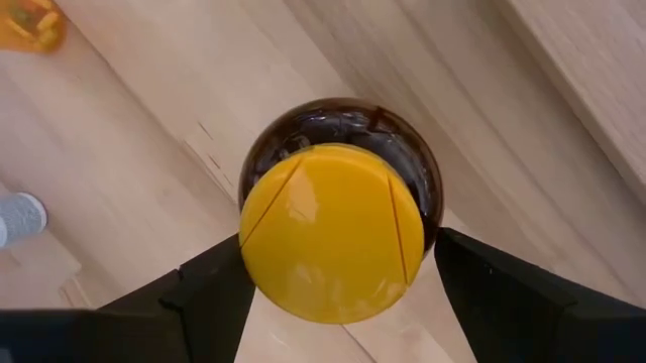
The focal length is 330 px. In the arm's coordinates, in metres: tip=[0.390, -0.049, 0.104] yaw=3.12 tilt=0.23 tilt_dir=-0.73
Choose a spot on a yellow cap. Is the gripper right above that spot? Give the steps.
Yellow cap: at (333, 232)
Going straight down, the gripper lands at: (353, 239)
Offset right in the picture ~ -0.002 m
Offset up in the picture ~ 0.013 m
Picture right, in the arm's axes = (cos(yaw), sin(yaw)) = (cos(3.12), sin(3.12)) = (-1.000, 0.022)
Picture up, in the arm's axes = (-sin(yaw), cos(yaw)) = (-0.022, -1.000)
Move = offset right * picture right + offset up * picture up = -0.002 * (-1.000, 0.022) + 0.013 * (-0.022, -1.000) = (0.002, -0.013) m
New position = tip + move = (0.390, -0.049) + (0.002, -0.013) = (0.392, -0.062) m
Length of the move = sqrt(0.002**2 + (-0.013)**2) = 0.013 m
Lined up (within 0.02 m)? 0.013 < 0.02, so yes
